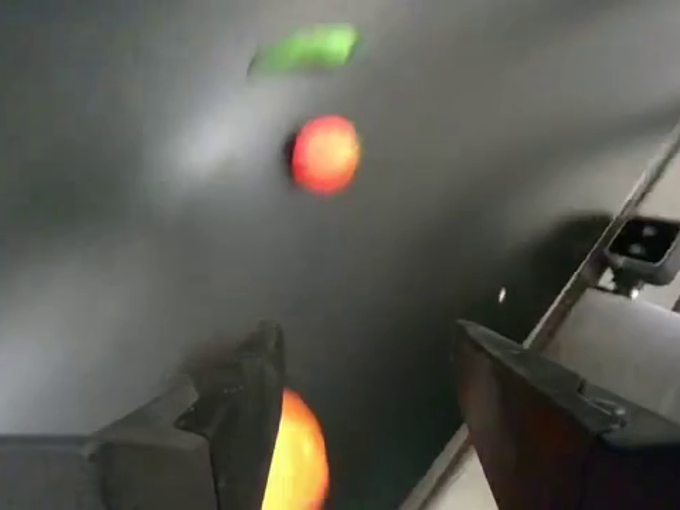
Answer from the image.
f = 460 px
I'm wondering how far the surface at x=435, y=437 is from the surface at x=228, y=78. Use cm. 28.8
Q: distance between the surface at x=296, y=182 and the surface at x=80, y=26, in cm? 12.5
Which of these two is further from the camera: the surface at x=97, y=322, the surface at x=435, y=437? surface at x=435, y=437
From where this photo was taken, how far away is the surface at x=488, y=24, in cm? 29.6
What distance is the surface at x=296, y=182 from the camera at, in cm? 26.2
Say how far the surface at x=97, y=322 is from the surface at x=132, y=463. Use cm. 21.9
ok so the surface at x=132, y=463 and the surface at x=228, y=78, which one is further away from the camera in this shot surface at x=228, y=78
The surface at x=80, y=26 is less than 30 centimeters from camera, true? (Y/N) Y
